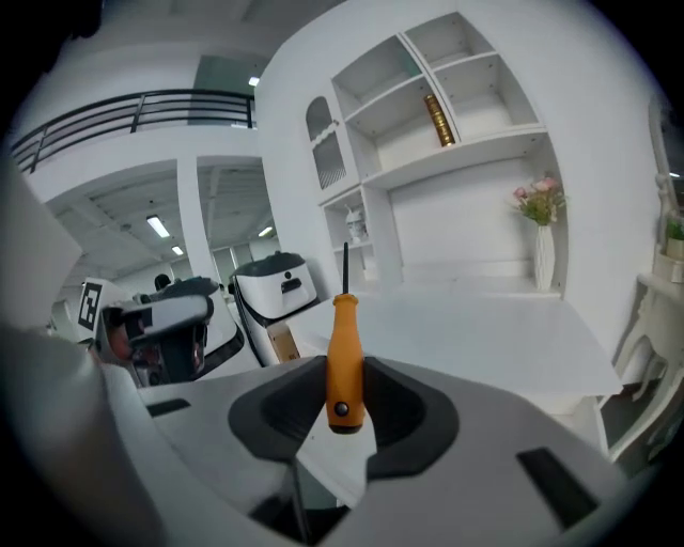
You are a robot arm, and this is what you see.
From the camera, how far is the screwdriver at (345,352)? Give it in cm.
10.4 centimeters
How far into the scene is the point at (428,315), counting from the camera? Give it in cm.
48.3 centimeters
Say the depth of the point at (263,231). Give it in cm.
535.0 centimeters
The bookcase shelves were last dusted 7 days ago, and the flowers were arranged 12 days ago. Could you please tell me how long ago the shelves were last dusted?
7 days ago
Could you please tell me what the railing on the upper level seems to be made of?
The railing seems to be made of dark-painted metal.
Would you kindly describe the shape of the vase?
The vase is tall and slender, with a ribbed surface.
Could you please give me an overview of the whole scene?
A gripper with black fingers holds an orange-handled tool upright in a bright, mostly white room. Behind it is a white desk with built-in shelves and some flowers, with robotic equipment to the left. An upper level with a dark railing can be seen in the background.
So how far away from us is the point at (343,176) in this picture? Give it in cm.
67.2 centimeters
